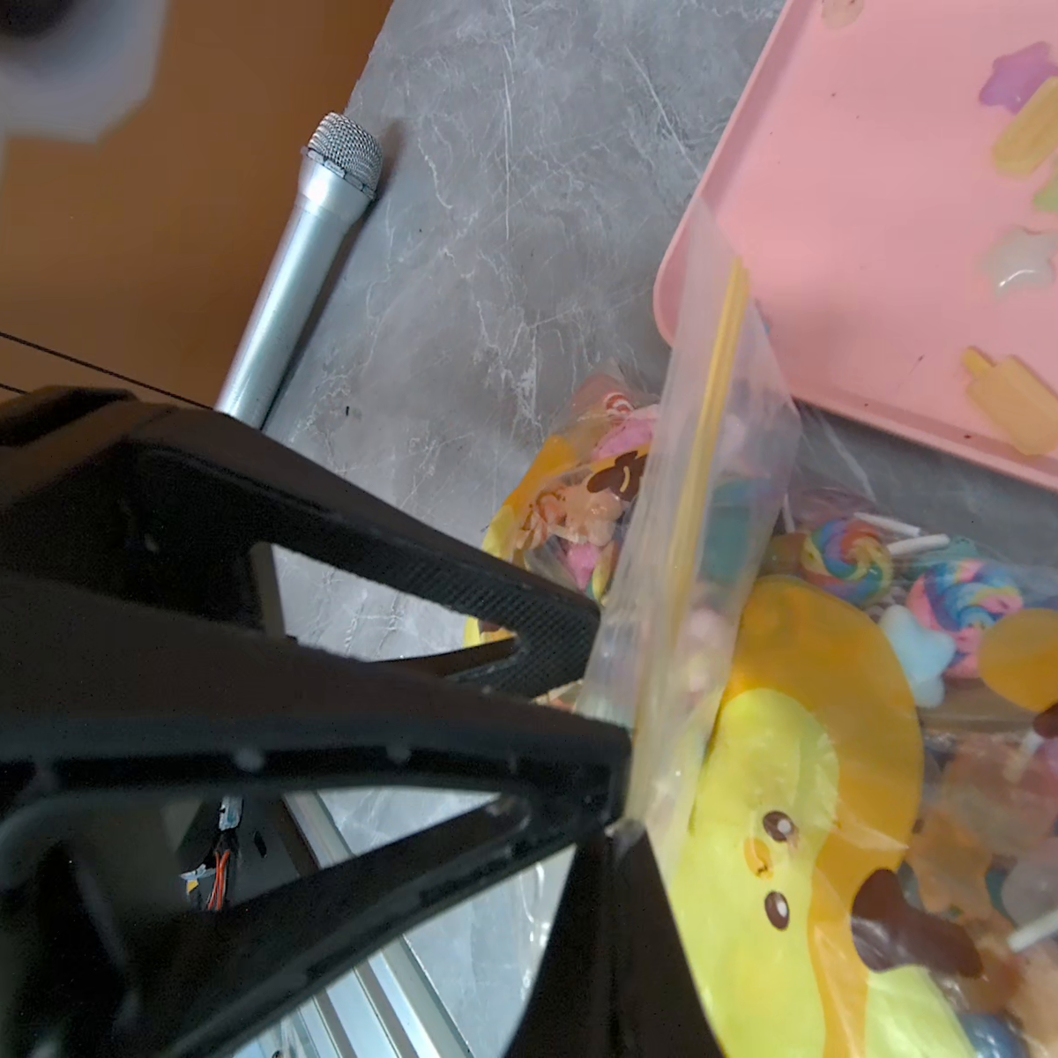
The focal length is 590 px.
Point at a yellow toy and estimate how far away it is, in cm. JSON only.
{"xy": [793, 909], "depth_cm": 14.3}
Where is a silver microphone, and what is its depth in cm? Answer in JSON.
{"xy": [341, 156], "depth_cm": 38.8}
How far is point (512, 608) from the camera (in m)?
0.111
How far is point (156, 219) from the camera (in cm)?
46.4
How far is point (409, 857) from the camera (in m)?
0.084
